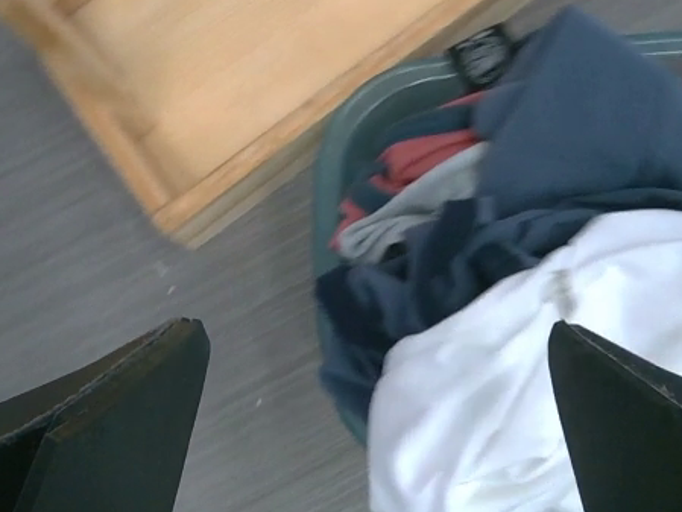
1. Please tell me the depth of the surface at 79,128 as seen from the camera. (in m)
About 0.467m.
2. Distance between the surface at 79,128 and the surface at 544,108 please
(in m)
About 0.350m.
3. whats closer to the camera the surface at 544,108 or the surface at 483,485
The surface at 483,485.
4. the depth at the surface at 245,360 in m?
About 0.413m.
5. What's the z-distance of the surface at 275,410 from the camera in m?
About 0.403m.
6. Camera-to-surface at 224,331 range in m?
About 0.419m.
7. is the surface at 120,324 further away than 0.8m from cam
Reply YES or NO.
NO.
